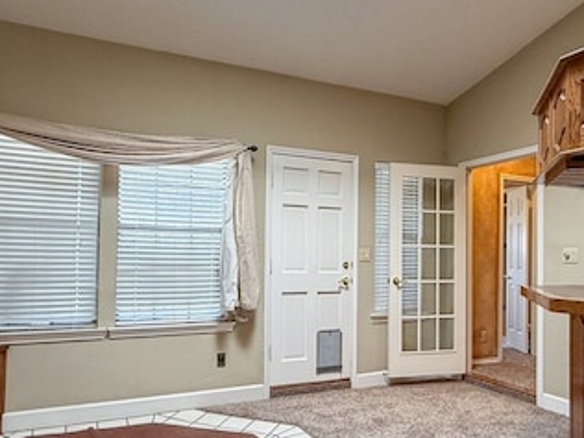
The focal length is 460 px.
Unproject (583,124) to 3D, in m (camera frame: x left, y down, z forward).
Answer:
(-1.26, -0.39, 2.00)

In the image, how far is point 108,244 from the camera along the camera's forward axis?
3.35 metres

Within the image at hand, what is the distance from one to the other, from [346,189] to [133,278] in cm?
200

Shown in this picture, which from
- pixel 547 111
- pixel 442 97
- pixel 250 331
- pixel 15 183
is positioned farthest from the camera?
pixel 442 97

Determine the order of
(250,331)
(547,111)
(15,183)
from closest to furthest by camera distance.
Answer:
(547,111) → (15,183) → (250,331)

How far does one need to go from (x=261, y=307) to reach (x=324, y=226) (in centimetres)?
92

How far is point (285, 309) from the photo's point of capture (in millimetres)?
3888

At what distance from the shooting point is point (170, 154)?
3.43 meters

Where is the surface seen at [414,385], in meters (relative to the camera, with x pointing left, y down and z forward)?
(-1.15, 1.57, 4.17)

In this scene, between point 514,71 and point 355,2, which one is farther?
point 514,71

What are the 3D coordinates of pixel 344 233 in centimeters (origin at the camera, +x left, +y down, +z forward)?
(-48, 16, 418)

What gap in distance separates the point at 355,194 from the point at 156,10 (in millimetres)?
2188

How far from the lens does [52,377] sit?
3106 mm

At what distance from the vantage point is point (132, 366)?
3.34m

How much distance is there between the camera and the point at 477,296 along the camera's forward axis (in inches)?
196

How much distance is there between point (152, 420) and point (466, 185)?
350 centimetres

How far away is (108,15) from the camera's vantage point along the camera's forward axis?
3225 mm

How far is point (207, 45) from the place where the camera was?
3586mm

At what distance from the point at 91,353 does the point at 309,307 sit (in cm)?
177

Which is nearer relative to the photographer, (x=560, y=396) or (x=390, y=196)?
(x=560, y=396)

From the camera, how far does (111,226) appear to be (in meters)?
3.38

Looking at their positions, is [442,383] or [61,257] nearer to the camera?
[61,257]

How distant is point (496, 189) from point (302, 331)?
2.87m
